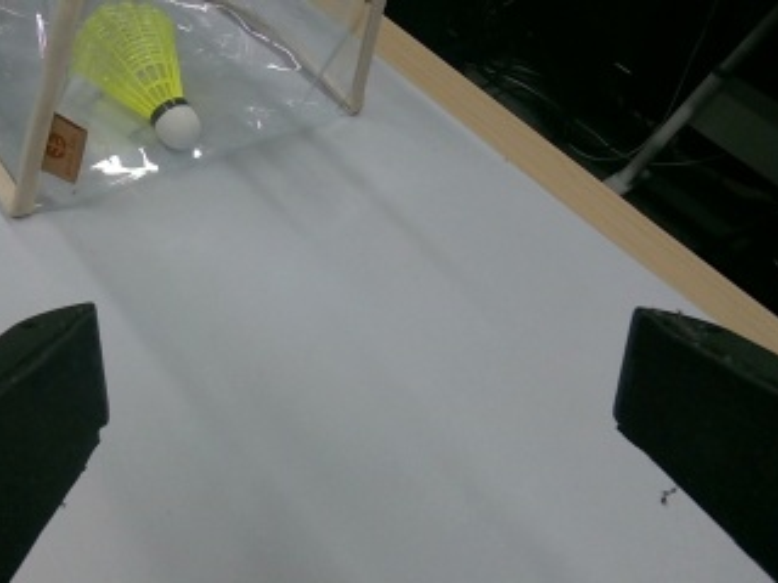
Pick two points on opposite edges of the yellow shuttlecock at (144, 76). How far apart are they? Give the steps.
Actual size ≈ 4.9 cm
Edge pixels: (123, 103), (173, 41)
Size in pixels = √((173 − 123)² + (103 − 41)²) = 80 px
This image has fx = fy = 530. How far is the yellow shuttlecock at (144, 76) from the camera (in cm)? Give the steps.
Depth = focal length × actual size ÷ size in pixels = 530 × 4.9 ÷ 80 = 32.5 cm
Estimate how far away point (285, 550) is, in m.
0.21
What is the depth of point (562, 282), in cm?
33.8
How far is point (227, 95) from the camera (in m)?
0.38
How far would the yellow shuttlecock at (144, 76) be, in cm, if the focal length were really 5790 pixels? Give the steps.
Depth = focal length × actual size ÷ size in pixels = 5790 × 4.9 ÷ 80 = 354.6 cm
